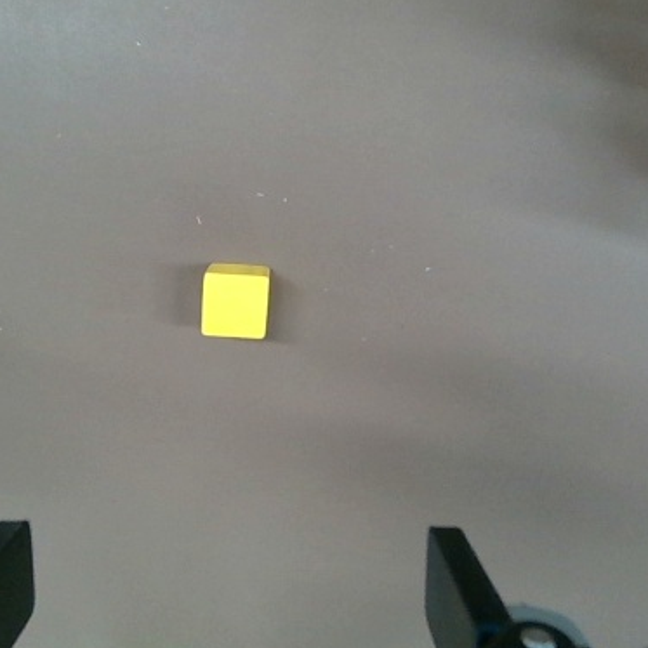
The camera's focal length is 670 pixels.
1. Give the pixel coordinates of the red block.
not in the image
2. How far away is the block from the hand's fingertips? Answer in inches. Digits only.
14.1
